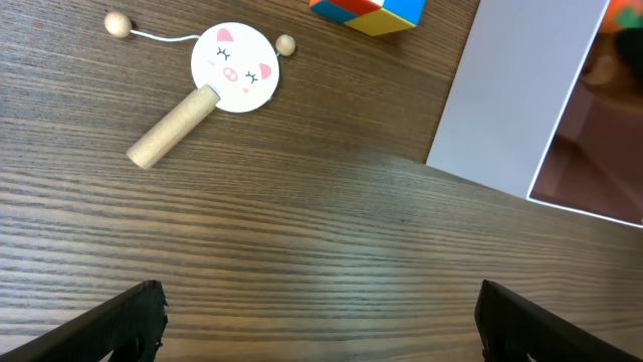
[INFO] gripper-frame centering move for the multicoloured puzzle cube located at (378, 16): right 32 millimeters; up 75 millimeters
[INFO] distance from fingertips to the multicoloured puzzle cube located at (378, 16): 158 millimeters
